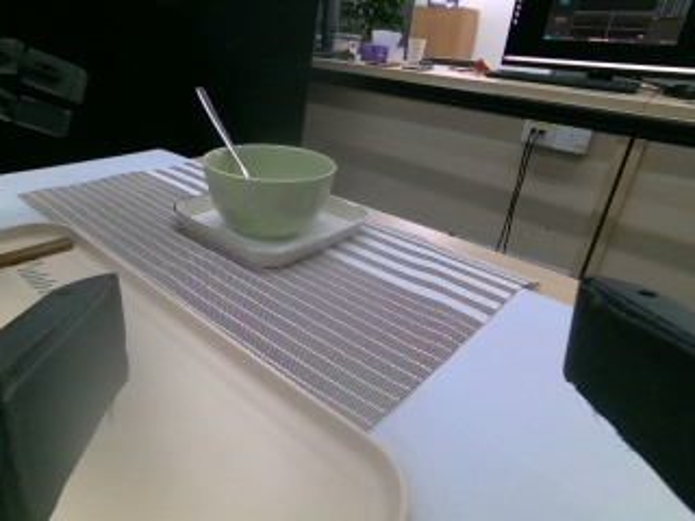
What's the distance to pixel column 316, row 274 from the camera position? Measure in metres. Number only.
0.38
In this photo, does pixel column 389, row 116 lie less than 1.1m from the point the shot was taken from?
No.
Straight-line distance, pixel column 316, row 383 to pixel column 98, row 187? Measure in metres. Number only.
0.39
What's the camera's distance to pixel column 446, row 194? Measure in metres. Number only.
1.62
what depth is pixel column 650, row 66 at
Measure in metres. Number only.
1.54
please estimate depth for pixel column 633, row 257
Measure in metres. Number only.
1.39
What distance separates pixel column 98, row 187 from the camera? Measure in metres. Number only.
0.51
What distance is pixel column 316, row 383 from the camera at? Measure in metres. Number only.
0.27
